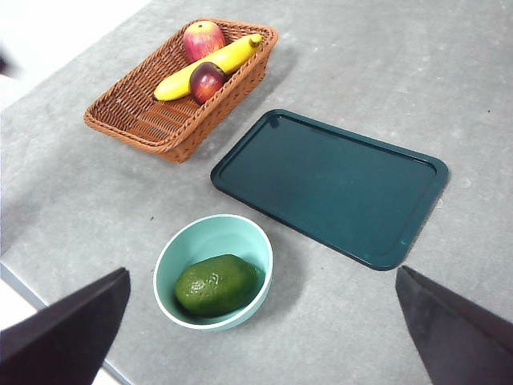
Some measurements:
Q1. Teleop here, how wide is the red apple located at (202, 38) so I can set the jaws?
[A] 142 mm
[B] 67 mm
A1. [B]

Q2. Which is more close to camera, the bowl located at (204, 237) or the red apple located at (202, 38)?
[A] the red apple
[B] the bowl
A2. [B]

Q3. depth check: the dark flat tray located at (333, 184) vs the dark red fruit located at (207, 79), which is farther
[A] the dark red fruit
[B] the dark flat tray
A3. [A]

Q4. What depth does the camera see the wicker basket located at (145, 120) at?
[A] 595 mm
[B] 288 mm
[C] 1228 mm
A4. [A]

